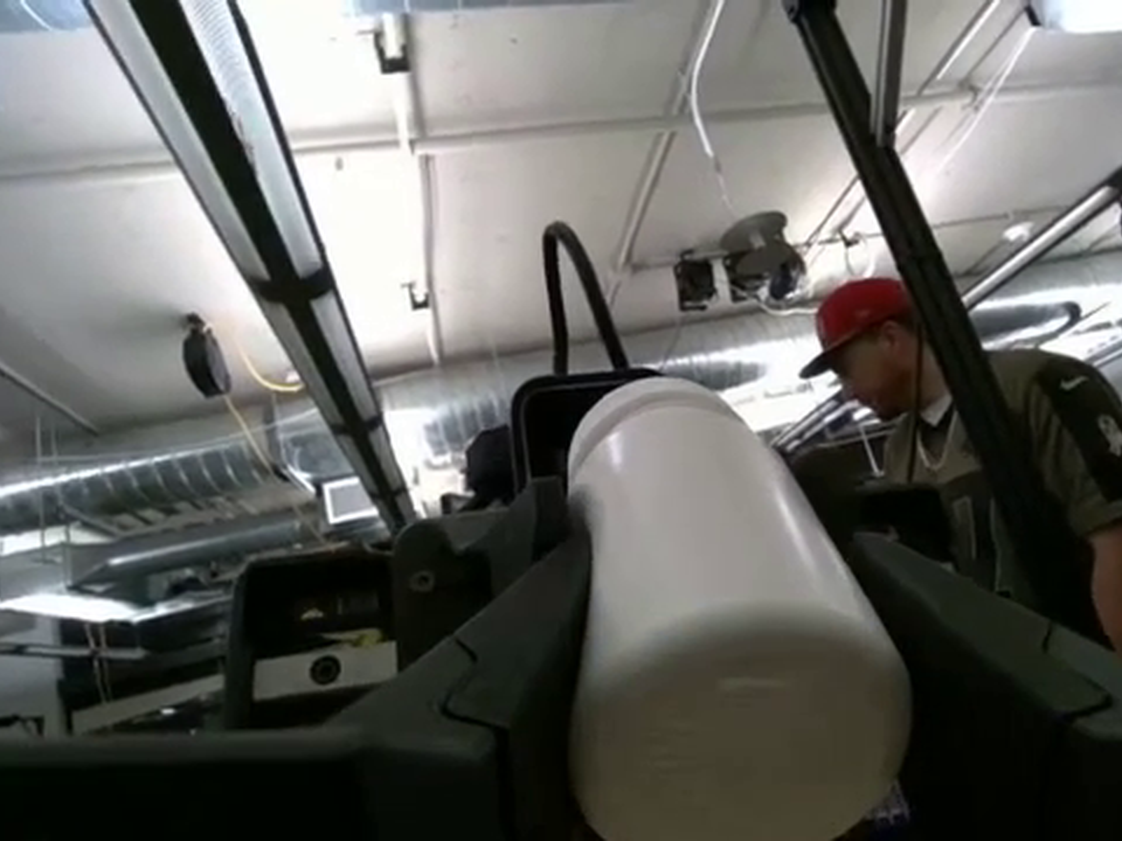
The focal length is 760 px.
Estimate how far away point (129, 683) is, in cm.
563.5
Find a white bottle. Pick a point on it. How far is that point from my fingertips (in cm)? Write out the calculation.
Where the fingertips would meet: at (716, 560), depth ≈ 11.0 cm
White bottle: at (709, 610), depth ≈ 7.4 cm
Forward = object depth − fingertip depth = 7.4 − 11.0 = -3.6 cm
Right of the fingertips ≈ -0.4 cm
Down from the fingertips ≈ -0.1 cm
Total distance = √(forward² + right² + down²) = √((-3.6)² + (-0.4)² + (-0.1)²) = 3.6 cm
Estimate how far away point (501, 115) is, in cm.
288.4
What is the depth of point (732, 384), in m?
4.87
